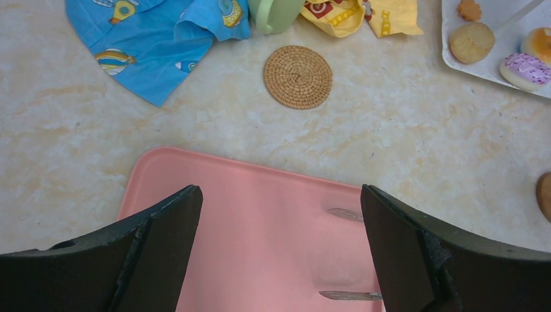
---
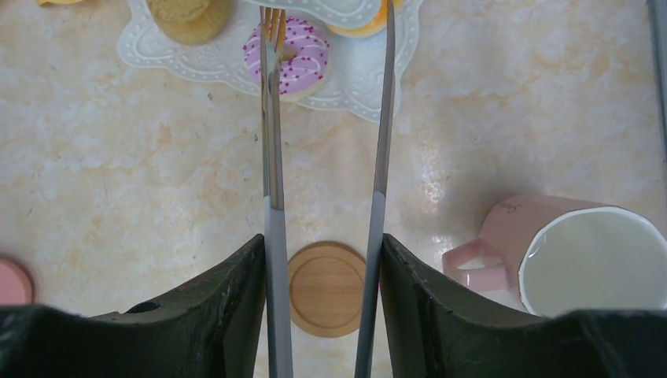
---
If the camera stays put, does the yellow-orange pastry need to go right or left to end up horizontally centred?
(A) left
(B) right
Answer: B
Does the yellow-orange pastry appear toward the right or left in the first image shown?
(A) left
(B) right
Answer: B
